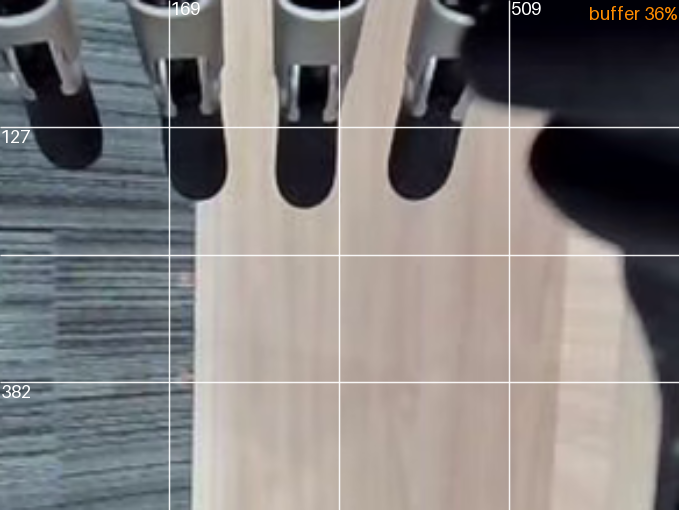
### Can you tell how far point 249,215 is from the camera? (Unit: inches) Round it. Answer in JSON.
{"result_in": 24}

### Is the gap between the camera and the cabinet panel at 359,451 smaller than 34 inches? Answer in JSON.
{"result": true}

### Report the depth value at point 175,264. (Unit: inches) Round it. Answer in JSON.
{"result_in": 25}

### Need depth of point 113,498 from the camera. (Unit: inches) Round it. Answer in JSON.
{"result_in": 24}

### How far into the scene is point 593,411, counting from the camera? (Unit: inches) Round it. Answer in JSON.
{"result_in": 28}

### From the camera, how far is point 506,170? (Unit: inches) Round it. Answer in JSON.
{"result_in": 28}

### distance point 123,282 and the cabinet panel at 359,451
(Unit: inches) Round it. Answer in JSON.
{"result_in": 10}

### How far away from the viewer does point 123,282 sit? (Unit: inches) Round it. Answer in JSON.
{"result_in": 24}

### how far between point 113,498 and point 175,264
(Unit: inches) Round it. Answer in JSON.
{"result_in": 8}

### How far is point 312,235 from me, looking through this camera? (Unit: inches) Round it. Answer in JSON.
{"result_in": 24}

